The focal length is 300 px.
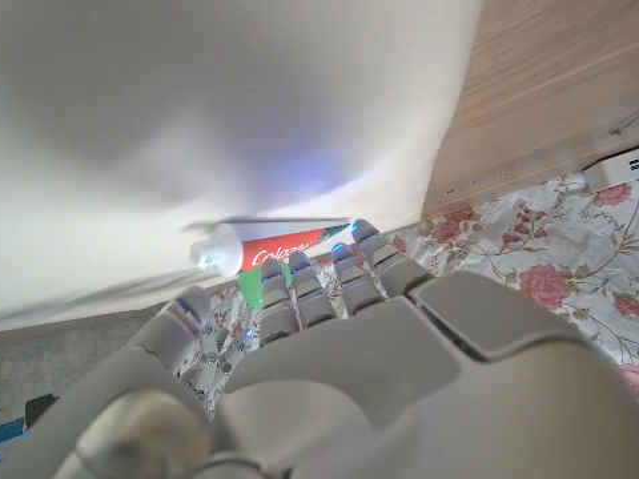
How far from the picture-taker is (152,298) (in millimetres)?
592

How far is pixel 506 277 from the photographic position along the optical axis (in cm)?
59.4

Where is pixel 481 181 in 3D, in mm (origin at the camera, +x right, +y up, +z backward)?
(223, 73, -417)

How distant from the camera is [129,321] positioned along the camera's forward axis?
1005mm

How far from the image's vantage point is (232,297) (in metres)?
0.934

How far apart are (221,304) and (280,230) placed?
30.77 inches

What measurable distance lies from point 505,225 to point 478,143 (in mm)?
443

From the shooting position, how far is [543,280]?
1.865 feet

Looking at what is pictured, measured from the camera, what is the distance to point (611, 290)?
530mm

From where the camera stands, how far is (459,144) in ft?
0.805

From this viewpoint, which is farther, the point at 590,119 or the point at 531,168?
the point at 531,168

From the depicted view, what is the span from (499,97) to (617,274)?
562mm

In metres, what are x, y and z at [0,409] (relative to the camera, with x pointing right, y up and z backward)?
(-0.801, -0.392, -0.725)

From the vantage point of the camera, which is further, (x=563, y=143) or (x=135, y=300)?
(x=135, y=300)

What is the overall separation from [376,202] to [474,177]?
0.158 meters

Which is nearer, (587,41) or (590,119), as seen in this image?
(587,41)

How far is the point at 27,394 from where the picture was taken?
76.6 centimetres
